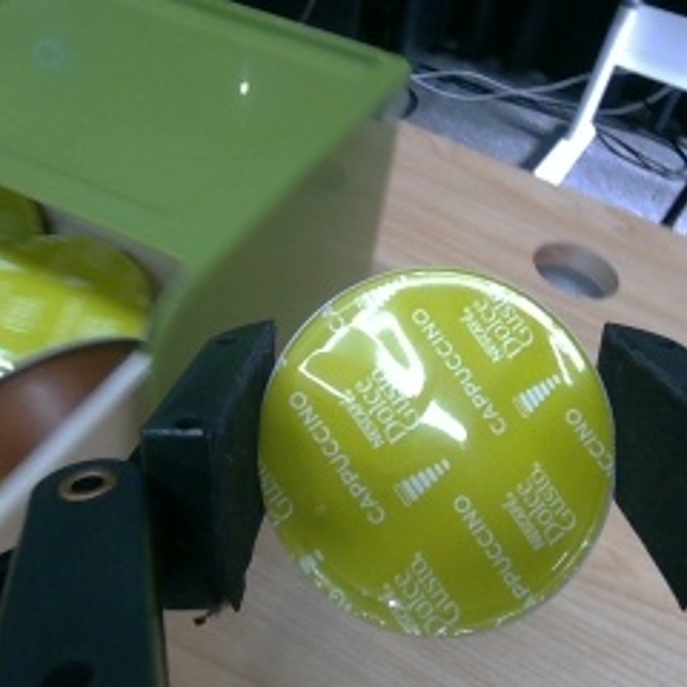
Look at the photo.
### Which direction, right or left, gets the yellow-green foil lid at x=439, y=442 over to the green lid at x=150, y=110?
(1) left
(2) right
(1)

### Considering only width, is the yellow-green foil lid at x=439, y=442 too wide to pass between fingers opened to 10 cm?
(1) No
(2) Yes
(1)

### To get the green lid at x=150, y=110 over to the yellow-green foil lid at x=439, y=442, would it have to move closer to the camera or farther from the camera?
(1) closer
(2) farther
(1)

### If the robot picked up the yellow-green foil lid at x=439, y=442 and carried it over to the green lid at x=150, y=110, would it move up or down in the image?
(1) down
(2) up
(2)

